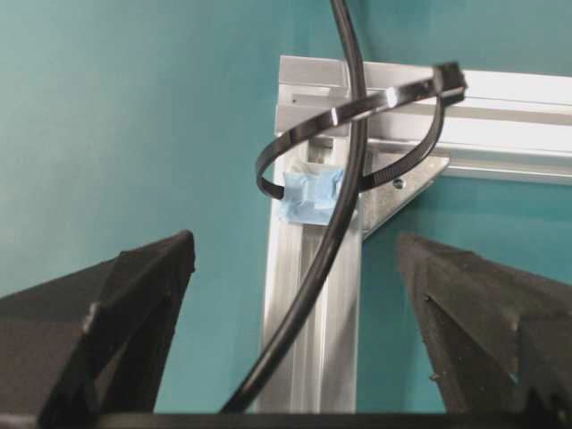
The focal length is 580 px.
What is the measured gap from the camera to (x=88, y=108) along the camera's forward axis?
0.726 feet

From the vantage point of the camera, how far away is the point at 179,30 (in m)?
0.230

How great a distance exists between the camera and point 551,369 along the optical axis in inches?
2.95

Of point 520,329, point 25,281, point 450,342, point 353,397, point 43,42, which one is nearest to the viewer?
point 520,329

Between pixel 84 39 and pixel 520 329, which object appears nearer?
pixel 520 329

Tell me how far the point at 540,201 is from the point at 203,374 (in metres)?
0.136

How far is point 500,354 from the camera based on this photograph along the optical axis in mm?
92

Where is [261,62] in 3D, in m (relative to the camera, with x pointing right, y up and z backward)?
(-0.008, 0.063, -0.227)

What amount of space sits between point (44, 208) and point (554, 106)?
0.586 feet

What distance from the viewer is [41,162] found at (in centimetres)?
21.6

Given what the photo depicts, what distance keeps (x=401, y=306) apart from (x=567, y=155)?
73 mm

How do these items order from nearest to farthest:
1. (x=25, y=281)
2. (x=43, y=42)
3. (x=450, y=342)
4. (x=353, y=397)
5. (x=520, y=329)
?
(x=520, y=329) → (x=450, y=342) → (x=353, y=397) → (x=25, y=281) → (x=43, y=42)

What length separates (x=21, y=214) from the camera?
0.691 feet

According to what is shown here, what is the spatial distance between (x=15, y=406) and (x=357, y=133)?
0.132 m

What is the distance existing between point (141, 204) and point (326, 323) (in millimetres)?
83

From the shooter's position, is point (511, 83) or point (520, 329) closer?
point (520, 329)

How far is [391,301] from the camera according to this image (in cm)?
20.3

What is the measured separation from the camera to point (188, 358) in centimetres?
19.8

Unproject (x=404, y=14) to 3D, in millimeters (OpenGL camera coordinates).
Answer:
(49, 83, -232)

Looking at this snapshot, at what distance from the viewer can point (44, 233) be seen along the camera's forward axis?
0.209 m

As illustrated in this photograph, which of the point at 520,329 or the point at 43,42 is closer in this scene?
the point at 520,329

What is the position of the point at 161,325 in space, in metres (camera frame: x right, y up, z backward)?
(-0.027, -0.023, -0.131)

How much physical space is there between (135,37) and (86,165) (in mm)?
56
